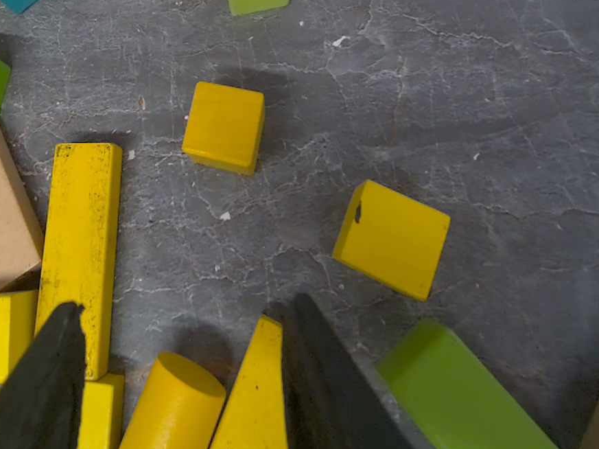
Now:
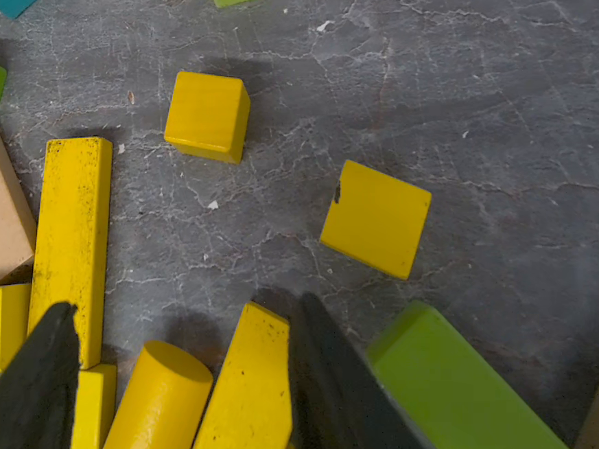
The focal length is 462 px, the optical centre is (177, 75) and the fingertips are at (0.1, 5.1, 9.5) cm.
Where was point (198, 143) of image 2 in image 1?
[217, 155]
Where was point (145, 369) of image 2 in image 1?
[158, 382]
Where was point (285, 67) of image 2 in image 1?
[300, 80]
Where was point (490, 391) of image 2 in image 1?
[504, 411]
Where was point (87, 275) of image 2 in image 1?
[97, 285]
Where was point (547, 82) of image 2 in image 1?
[555, 109]
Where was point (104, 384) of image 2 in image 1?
[113, 395]
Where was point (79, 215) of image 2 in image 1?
[90, 222]
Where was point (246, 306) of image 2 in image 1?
[259, 320]
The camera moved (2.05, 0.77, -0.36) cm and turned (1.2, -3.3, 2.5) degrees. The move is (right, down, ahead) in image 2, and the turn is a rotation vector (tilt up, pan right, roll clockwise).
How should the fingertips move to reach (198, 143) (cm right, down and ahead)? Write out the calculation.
Same point in image 1: (217, 155)
Lens distortion: small
With the camera's turn undone = (217, 155) rotated by (-1.2, 3.3, -2.5) degrees = (248, 163)
Disparity in x = 248 - 198 = 50 px
Pixels from centre = 248 - 177 = 71 px
Depth = (focal length · move right - pixels from centre · move ahead) / disparity = (462 · 2.05 - 71 · (-0.36)) / 50 = (947.1 - (-25.56)) / 50 = 972.66 / 50 = 19.5 cm
Right of the camera ≈ 0.9 cm
Down from the camera ≈ 2.7 cm
Offset = (right, down, depth) - fingertips = (0.9, 2.7, 19.5) - (0.1, 5.1, 9.5) = (0.8, -2.4, 10.0) cm
Would the fingertips close on that exact spot? no
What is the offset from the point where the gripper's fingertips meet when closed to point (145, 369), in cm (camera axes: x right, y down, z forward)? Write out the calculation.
Same point in image 1: (158, 382)
Lens distortion: small
With the camera's turn undone = (158, 382) rotated by (-1.2, 3.3, -2.5) degrees = (198, 396)
Disparity in x = 198 - 145 = 53 px
Pixels from centre = 198 - 177 = 21 px
Depth = (focal length · move right - pixels from centre · move ahead) / disparity = (462 · 2.05 - 21 · (-0.36)) / 53 = (947.1 - (-7.56)) / 53 = 954.66 / 53 = 18.0 cm
Right of the camera ≈ -1.2 cm
Down from the camera ≈ 10.7 cm
Offset = (right, down, depth) - fingertips = (-1.2, 10.7, 18.0) - (0.1, 5.1, 9.5) = (-1.3, 5.6, 8.5) cm
Would the fingertips close on that exact spot? no
